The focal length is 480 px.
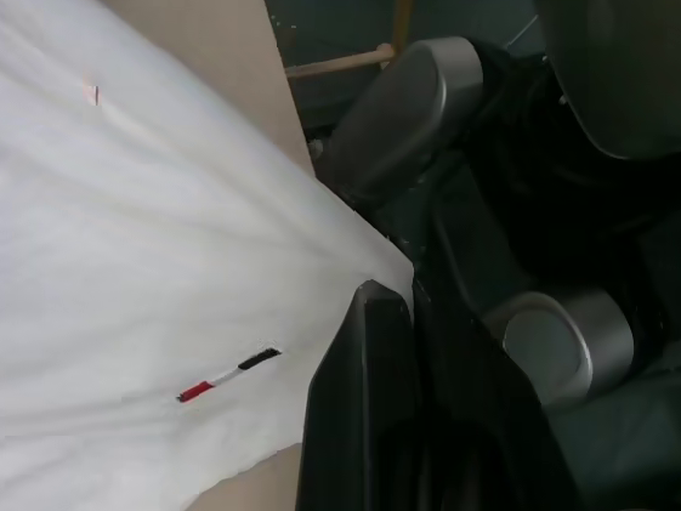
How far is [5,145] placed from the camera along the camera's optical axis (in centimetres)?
18.8

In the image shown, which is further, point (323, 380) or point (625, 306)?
point (625, 306)

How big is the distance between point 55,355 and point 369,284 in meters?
0.142

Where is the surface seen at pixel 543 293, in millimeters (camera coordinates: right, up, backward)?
(157, -29, -366)

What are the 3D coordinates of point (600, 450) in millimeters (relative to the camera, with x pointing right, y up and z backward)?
(469, -355, -841)

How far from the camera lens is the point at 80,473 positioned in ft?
0.538

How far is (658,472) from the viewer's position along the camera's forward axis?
32.41 inches

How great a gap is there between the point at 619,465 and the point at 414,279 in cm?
96.3

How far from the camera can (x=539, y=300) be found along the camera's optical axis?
36.3 cm

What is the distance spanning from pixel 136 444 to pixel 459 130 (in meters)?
0.391

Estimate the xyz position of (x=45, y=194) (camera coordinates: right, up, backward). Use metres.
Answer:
(-0.113, 0.023, -0.185)

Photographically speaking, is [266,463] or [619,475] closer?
[266,463]

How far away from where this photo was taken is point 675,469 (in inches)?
32.40

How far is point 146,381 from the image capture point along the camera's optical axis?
0.555 ft

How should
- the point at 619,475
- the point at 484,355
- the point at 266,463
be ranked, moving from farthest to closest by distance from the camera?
the point at 619,475, the point at 266,463, the point at 484,355

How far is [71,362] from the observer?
17.3cm

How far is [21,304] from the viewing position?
0.178 metres

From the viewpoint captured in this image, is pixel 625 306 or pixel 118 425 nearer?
pixel 118 425

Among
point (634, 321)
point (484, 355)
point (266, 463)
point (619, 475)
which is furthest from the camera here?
point (619, 475)

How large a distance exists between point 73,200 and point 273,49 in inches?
4.78

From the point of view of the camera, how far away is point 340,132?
1.765ft
